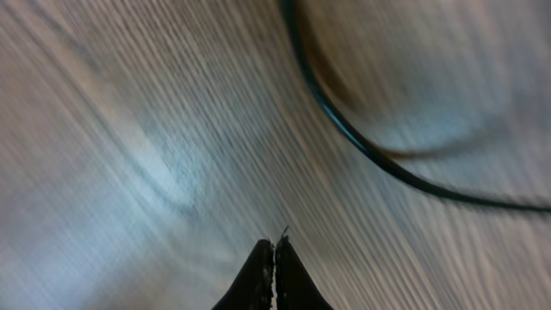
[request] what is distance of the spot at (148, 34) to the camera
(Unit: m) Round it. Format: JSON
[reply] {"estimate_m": 0.12}
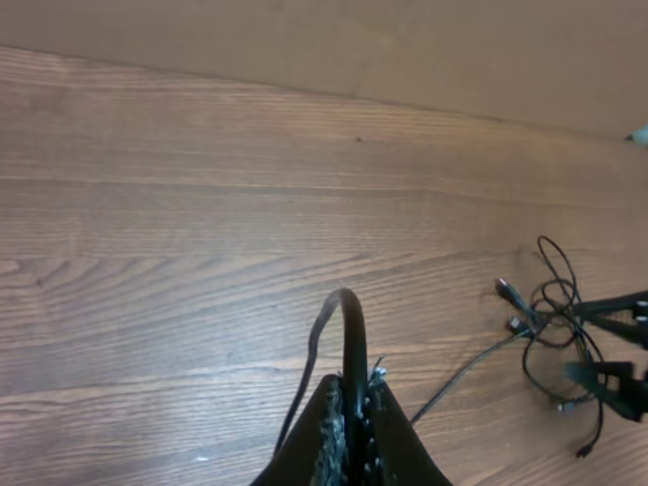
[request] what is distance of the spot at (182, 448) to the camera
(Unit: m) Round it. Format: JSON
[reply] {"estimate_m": 0.42}
